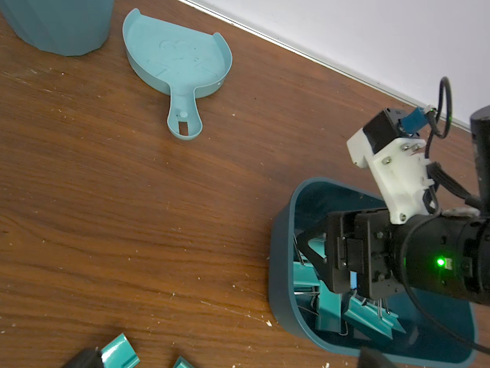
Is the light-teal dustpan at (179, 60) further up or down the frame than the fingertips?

Up

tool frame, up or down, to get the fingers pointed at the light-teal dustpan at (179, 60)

Up

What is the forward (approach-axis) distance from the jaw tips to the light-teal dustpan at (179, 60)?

34.1 cm

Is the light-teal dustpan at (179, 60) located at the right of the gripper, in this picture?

No

